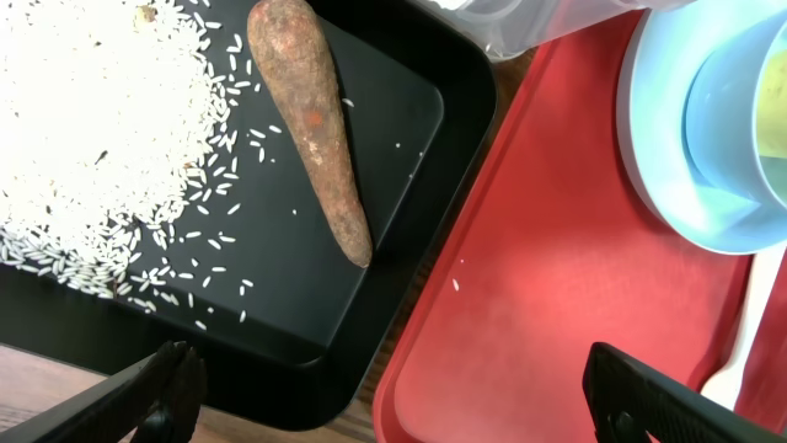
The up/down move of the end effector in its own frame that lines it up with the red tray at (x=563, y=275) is 6.2 centimetres down.
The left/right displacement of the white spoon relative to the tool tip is 22.7 centimetres to the right.
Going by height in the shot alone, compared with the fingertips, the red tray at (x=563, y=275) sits higher.
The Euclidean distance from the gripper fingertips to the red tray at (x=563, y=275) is 17.9 centimetres.
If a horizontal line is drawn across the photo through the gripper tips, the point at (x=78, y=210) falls above it.
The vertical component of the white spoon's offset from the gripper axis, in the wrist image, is 14.9 centimetres down.
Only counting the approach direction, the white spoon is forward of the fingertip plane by 12.5 centimetres.
